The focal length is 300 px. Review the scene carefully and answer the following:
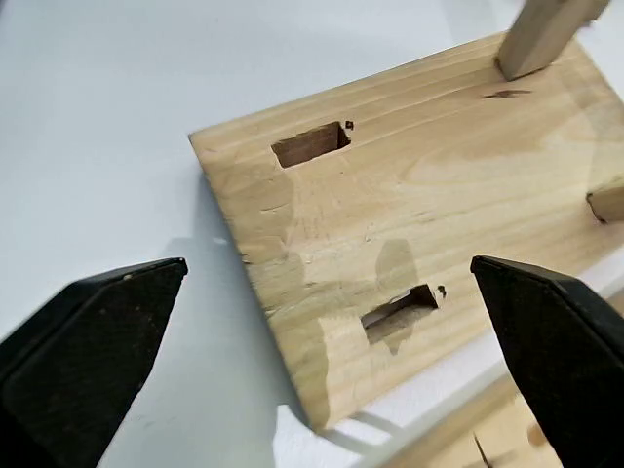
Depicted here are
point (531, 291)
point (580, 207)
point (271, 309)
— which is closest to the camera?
point (531, 291)

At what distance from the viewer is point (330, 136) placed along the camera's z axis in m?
0.15

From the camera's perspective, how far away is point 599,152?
0.16 metres

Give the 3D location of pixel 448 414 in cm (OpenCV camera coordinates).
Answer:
(6.1, 8.2, 14.7)

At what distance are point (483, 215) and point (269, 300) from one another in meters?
0.11

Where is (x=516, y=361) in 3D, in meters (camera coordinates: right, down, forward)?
(0.050, 0.029, 0.077)

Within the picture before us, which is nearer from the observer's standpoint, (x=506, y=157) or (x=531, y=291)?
(x=531, y=291)

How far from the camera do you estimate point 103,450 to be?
0.06 m

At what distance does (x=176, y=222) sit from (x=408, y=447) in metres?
0.16

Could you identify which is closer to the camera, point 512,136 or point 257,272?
point 257,272

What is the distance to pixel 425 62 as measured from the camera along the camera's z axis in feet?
0.54

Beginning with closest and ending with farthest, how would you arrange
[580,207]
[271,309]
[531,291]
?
[531,291]
[271,309]
[580,207]

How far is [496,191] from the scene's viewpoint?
14.8 centimetres

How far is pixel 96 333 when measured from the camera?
62mm

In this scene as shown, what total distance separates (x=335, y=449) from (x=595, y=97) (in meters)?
0.24

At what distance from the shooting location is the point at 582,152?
0.528 ft

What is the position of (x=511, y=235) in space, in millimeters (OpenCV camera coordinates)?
(90, -6, 143)

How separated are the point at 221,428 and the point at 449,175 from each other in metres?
0.16

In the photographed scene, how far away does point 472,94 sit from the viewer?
161mm

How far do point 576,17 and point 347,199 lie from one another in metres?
0.14

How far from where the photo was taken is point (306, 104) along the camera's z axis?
14.9 cm

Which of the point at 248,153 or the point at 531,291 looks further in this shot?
the point at 248,153

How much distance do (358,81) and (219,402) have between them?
6.75 inches
